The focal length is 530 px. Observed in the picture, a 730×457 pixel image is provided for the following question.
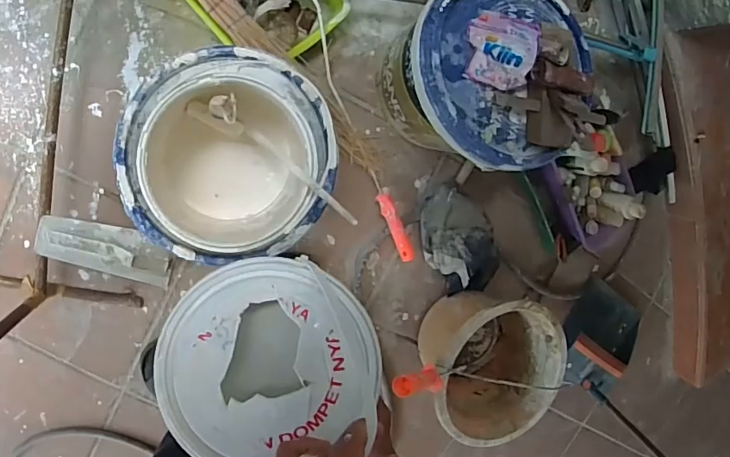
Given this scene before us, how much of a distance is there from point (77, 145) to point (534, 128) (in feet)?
2.83

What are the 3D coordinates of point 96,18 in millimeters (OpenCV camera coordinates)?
(-518, -445, 921)

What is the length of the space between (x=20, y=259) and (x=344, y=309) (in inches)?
33.74

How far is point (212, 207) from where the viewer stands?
0.68m

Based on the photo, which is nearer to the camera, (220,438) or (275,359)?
(220,438)

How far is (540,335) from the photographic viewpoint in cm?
106.6

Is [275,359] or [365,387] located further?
[275,359]

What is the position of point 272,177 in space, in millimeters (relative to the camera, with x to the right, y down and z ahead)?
(-123, -67, 698)

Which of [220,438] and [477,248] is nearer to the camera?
[220,438]

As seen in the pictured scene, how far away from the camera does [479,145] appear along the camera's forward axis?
2.552 feet

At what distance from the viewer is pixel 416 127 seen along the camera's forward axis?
941 millimetres

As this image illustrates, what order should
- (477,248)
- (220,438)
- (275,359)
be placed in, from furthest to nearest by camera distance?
1. (477,248)
2. (275,359)
3. (220,438)

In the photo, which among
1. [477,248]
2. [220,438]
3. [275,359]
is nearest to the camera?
[220,438]

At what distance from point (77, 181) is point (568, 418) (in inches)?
55.90

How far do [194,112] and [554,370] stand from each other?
2.811ft

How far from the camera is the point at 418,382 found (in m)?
0.75

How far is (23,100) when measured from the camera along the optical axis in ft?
2.96

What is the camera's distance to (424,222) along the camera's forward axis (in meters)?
1.12

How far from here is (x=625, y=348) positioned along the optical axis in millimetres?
1316

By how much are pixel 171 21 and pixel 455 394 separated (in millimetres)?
1000

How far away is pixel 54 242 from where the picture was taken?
0.88 m

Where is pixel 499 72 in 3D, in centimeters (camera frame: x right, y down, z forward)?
(20.8, -22.1, 73.6)

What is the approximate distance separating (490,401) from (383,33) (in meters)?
0.81
